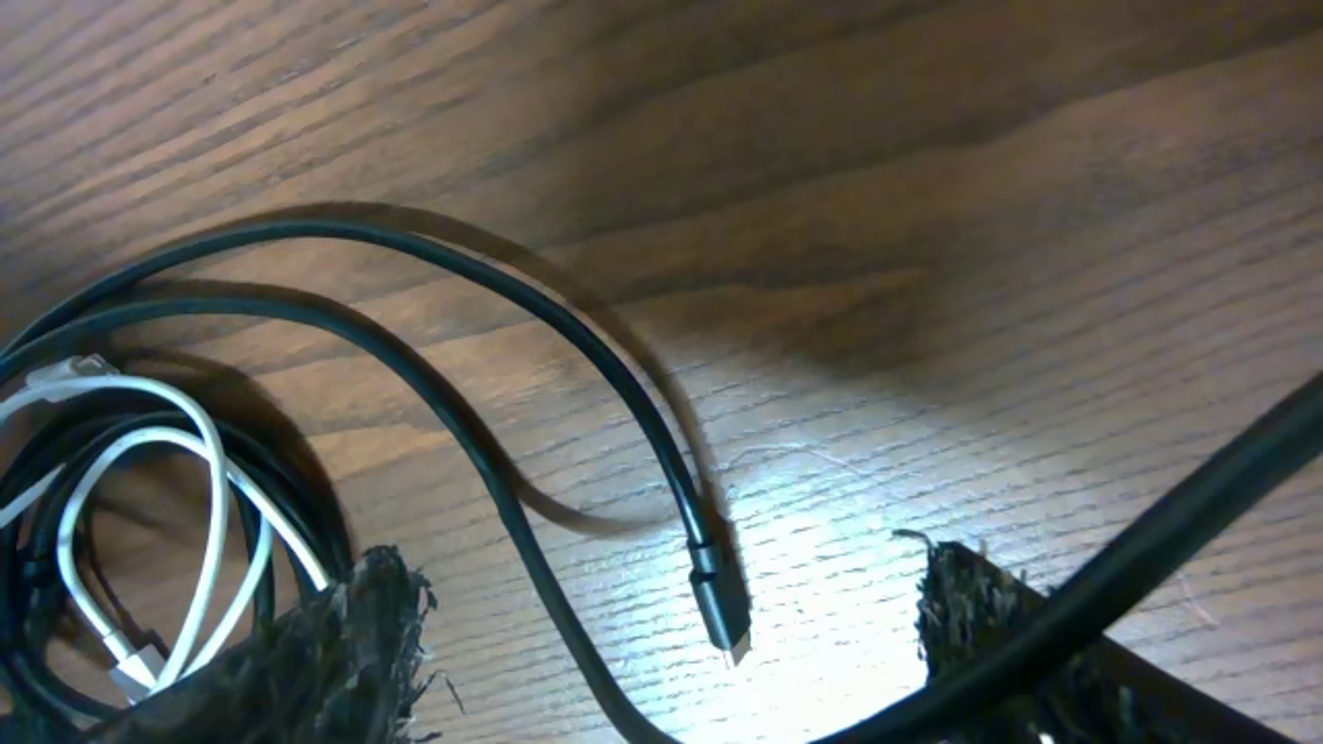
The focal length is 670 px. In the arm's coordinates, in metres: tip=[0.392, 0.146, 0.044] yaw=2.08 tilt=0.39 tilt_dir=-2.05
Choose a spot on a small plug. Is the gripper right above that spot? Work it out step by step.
Small plug: at (718, 581)
Where the gripper would land: (706, 511)
Offset right in the image ≈ 0.003 m
Offset up in the image ≈ -0.015 m
Image right, in the arm's axes = (cos(yaw), sin(yaw)) = (cos(2.08), sin(2.08)) = (-0.487, 0.873)
Image up, in the arm's axes = (-sin(yaw), cos(yaw)) = (-0.873, -0.487)
Move = offset right * image right + offset up * image up = 0.003 * (-0.487, 0.873) + (-0.015) * (-0.873, -0.487) = (0.012, 0.010) m
Goal = tip + move = (0.392, 0.146) + (0.012, 0.010) = (0.404, 0.156) m
Distance to move = sqrt(0.012^2 + 0.010^2) = 0.016 m
Lined up (within 0.02 m)? 0.016 < 0.02, so yes
